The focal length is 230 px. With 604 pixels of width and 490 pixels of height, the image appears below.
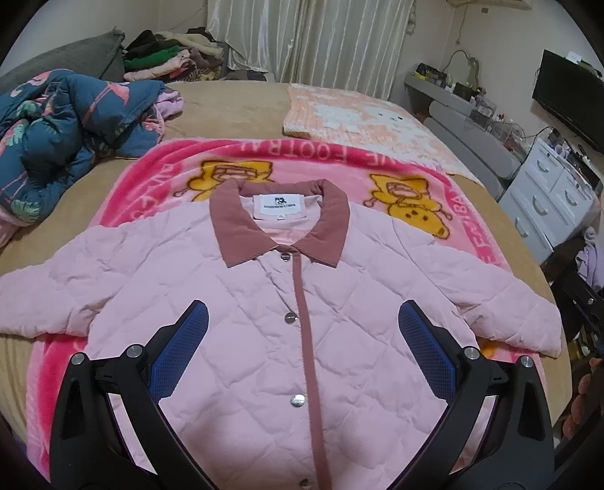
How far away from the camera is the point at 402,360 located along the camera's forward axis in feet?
0.780

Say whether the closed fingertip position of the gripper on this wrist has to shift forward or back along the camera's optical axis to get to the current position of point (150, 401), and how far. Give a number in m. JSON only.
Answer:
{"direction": "back", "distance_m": 0.088}

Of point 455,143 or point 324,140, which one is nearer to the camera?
point 324,140

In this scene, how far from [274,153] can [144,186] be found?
12.58 inches

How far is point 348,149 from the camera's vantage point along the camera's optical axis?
0.556 metres

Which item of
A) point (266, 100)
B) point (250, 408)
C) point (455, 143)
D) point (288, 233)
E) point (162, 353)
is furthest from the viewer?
point (455, 143)

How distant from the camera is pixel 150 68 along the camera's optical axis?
44.86 inches

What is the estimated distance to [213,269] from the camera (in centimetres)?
29.5

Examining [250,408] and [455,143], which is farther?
[455,143]

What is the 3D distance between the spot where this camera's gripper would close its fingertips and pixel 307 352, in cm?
14.3

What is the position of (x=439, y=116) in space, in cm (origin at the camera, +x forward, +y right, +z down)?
(162.9, 125.3, -113.3)

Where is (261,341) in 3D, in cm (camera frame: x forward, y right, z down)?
(24.2, -4.6, 11.4)

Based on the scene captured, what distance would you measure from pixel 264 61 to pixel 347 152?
2.233 m

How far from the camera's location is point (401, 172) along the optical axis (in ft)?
1.817

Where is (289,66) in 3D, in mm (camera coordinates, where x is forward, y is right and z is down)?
(1932, -131, -1816)

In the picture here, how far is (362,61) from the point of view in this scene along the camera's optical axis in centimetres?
193.9

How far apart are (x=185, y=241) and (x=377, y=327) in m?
0.292

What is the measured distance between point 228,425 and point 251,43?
9.188ft

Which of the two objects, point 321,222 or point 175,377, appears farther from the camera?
point 321,222

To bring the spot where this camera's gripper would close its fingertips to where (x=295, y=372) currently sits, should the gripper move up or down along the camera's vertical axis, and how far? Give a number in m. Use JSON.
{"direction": "down", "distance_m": 0.108}

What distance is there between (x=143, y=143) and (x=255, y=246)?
0.550 meters

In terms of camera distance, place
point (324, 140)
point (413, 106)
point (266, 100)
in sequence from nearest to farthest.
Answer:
1. point (324, 140)
2. point (266, 100)
3. point (413, 106)

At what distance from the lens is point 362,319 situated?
27.7cm

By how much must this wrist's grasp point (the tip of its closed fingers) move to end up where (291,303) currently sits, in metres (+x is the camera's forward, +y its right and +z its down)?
(0.150, -0.012, 0.044)

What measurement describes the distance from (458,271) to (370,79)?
8.587 ft

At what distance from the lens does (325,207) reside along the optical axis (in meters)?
0.387

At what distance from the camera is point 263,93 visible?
1.043 meters
